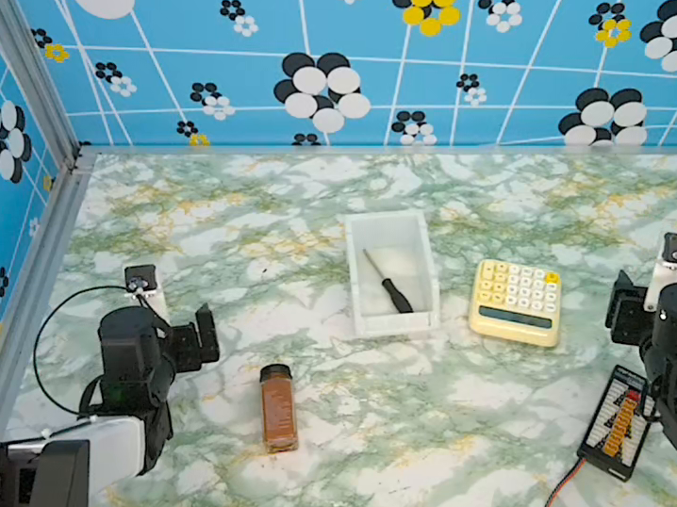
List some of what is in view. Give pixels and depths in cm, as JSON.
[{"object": "black handled screwdriver", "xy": [399, 301], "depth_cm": 101.6}, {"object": "cream yellow calculator", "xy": [520, 305], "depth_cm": 100.1}, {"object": "white plastic bin", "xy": [393, 290], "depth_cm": 103.3}, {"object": "brown spice bottle", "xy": [278, 388], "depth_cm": 90.6}]
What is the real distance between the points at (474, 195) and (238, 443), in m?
0.548
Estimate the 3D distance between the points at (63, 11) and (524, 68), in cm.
73.0
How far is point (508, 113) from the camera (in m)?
1.218
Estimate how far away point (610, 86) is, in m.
1.161
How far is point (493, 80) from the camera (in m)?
1.165
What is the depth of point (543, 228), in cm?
111.8
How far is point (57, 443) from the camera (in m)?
0.489
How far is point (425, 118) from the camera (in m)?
1.222
